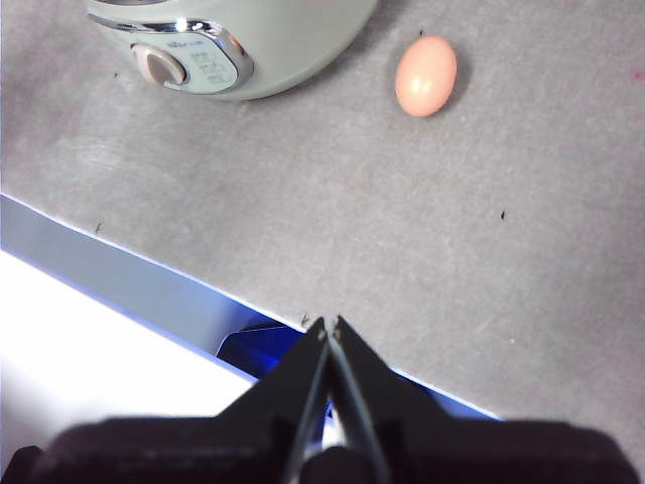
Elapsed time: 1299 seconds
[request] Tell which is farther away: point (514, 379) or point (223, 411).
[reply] point (514, 379)
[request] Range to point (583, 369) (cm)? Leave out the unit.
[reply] 28.6
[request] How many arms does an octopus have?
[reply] Eight
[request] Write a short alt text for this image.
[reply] An orange-brown egg and a pale green kitchen appliance on a grey surface, seen from above a gripper.
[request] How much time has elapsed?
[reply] 1299 seconds
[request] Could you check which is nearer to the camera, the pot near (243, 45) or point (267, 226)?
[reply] pot near (243, 45)
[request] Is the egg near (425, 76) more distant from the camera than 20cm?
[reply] yes
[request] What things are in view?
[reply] An egg, a pale green appliance, a grey surface, a dark gripper
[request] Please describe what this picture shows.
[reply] A dark gripper reaches over a grey surface holding an egg and part of a pale green appliance with a knob.
